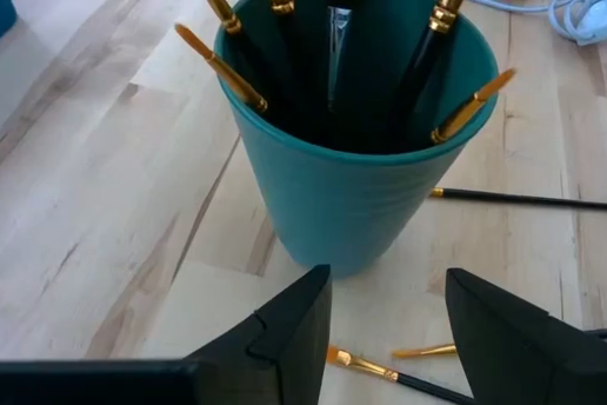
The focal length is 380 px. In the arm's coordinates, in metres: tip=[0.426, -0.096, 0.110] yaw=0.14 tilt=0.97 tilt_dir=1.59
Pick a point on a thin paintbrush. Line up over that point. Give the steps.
Thin paintbrush: pixel (340, 357)
Where the gripper would land: (343, 361)
Gap right in the image ≈ -0.002 m
Gap up in the image ≈ 0.002 m
Image right, in the arm's axes = (cos(yaw), sin(yaw)) = (cos(0.14), sin(0.14)) = (0.990, 0.140)
Image up, in the arm's axes = (-sin(yaw), cos(yaw)) = (-0.140, 0.990)
Move = gap right * image right + gap up * image up = -0.002 * (0.990, 0.140) + 0.002 * (-0.140, 0.990) = (-0.002, 0.002) m
Goal = tip + move = (0.426, -0.096) + (-0.002, 0.002) = (0.424, -0.094) m
Length of the move = sqrt((-0.002)^2 + 0.002^2) = 0.003 m
Already lined up (within 0.02 m)? 0.003 < 0.02, so yes
